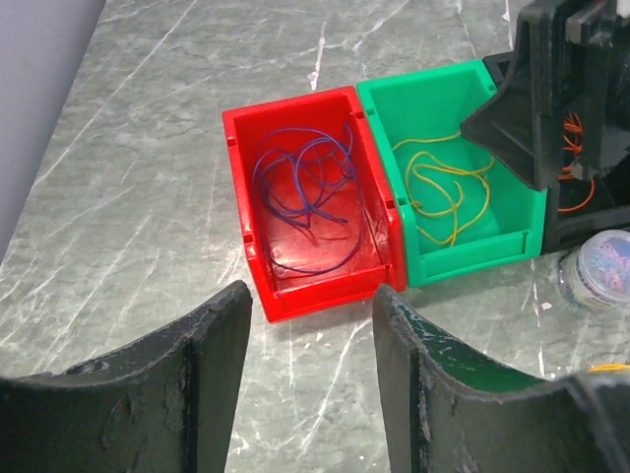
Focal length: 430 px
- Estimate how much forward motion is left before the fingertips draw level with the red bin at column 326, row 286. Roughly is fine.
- In the pointing direction, the distance still to close between the jaws and the red bin at column 326, row 286 is 4 in.
